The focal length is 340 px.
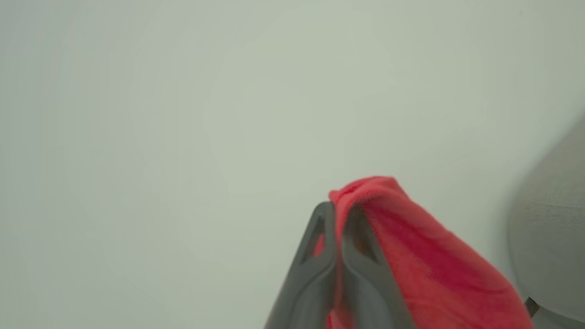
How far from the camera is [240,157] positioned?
0.408 metres

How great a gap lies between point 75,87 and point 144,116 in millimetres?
63

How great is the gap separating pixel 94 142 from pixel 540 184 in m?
0.621

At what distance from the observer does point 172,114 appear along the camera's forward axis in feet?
1.244

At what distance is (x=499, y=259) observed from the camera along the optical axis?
58.1cm

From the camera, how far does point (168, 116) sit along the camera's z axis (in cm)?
37.8

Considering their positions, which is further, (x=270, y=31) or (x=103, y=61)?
(x=270, y=31)

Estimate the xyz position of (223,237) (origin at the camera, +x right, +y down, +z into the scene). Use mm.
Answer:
(-77, 84, 404)

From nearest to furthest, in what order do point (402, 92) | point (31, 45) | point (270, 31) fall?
point (31, 45), point (270, 31), point (402, 92)

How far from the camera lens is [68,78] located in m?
0.344

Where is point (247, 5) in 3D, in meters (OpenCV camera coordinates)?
(-0.050, -0.182, 0.400)

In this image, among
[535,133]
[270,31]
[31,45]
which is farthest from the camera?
[535,133]

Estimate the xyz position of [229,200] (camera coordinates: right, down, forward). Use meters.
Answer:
(-0.070, 0.042, 0.406)

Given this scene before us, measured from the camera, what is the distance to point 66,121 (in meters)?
0.345

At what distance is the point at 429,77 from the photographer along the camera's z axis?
507 millimetres

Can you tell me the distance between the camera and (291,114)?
0.428m

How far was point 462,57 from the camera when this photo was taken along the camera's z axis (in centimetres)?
53.0

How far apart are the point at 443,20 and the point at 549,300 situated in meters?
0.504

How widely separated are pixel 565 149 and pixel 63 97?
0.730 m

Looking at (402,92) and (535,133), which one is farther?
(535,133)

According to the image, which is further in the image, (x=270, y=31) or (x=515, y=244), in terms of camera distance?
(x=515, y=244)

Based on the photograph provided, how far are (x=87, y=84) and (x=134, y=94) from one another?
0.132ft

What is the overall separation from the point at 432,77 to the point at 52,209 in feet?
1.655
